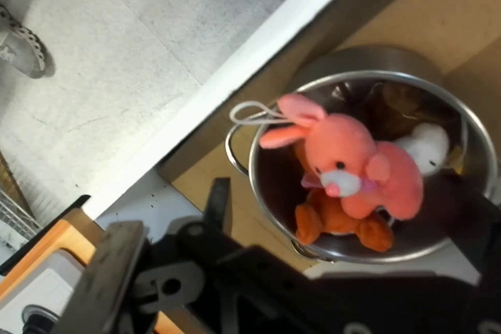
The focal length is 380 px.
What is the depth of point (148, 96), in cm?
89.6
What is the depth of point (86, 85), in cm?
93.4
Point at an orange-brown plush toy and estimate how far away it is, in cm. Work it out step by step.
Pixel: (320, 216)
Edges: (295, 214), (386, 223)
Span in the image = √((386 - 295)² + (223 - 214)²) = 91 px
Physical span ≈ 5.3 cm
Distance = focal length · physical span / span in the image = 380 · 5.3 / 91 = 22.1 cm
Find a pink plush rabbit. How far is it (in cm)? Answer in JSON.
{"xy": [368, 173], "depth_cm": 18.6}
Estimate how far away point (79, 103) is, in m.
0.972
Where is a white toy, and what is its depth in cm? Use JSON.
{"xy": [426, 145], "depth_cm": 20.6}
